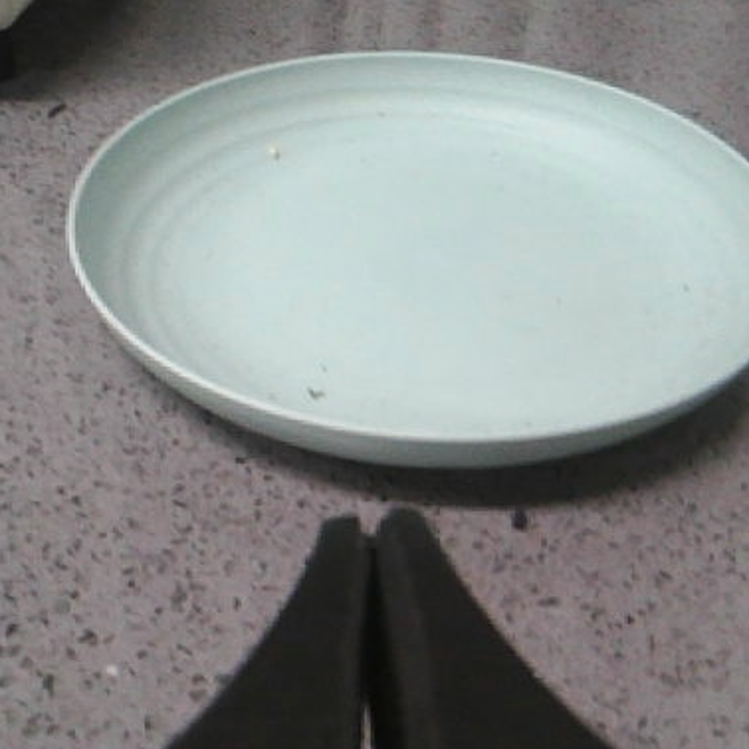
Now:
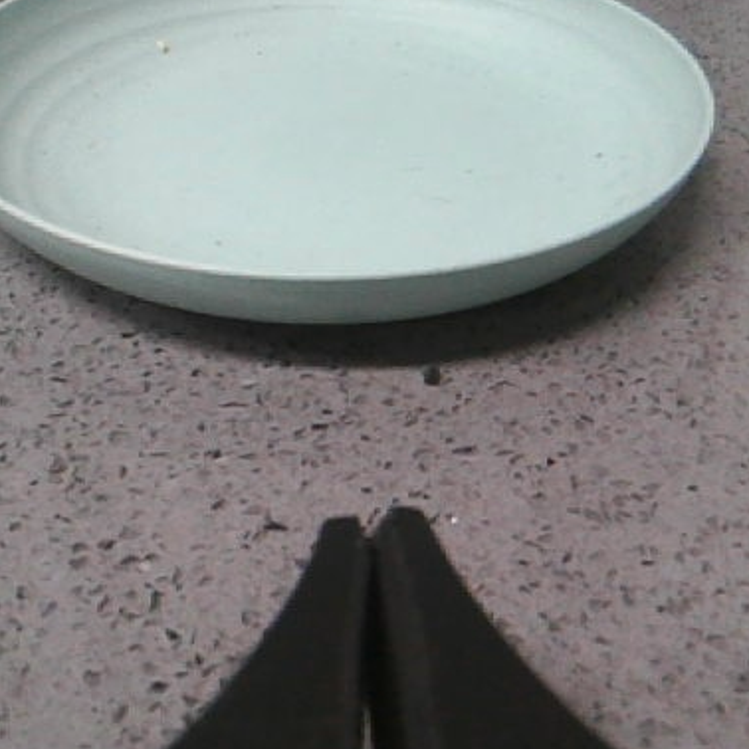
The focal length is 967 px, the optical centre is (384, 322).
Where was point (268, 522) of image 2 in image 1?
hidden
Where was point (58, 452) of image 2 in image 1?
[179, 580]
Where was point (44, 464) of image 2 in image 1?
[167, 591]
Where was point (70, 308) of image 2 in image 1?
[189, 428]
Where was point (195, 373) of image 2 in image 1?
[301, 504]
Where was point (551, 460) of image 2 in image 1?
[631, 618]
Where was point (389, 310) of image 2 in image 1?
[483, 461]
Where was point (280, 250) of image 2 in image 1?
[380, 378]
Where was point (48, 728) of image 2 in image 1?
out of view
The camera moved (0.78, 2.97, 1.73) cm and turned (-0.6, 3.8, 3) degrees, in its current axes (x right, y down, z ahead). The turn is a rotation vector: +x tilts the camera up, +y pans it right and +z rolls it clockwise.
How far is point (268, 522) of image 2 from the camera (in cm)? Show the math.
Match in image 1: hidden, so can't triangulate
Estimated depth ≈ 17.2 cm
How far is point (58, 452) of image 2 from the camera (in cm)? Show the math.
Match in image 1: (179, 580)
Lens distortion: small
Without the rotation = (179, 580) rotated by (0.6, -3.8, -3) degrees = (125, 585)
Shift in y = 585 - 452 = 133 px
Pixels from centre = 585 - 322 = 263 px
Depth = (focal length · move down - pixels from centre · move ahead) / shift = (967 · 2.97 - 263 · 1.73) / 133 = (2871.99 - 454.99) / 133 = 2417 / 133 = 18.2 cm
